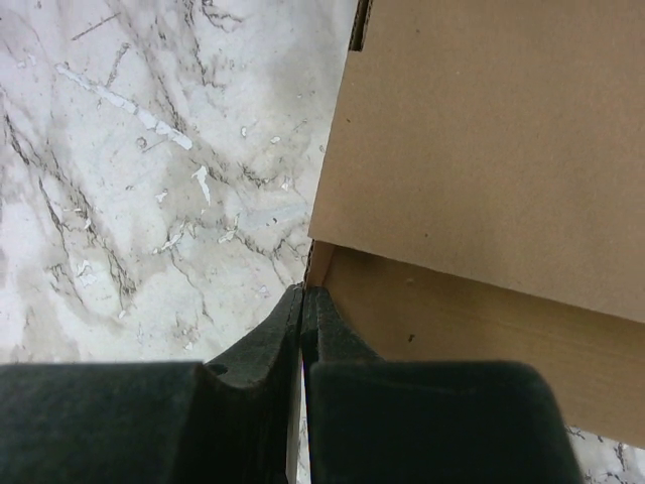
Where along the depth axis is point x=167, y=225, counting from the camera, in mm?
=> 213mm
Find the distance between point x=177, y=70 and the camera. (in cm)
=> 20.1cm
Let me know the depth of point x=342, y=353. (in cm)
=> 8.4cm
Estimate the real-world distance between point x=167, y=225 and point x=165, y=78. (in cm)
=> 7.6cm
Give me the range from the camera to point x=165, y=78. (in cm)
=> 20.3cm
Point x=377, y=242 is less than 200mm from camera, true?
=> Yes
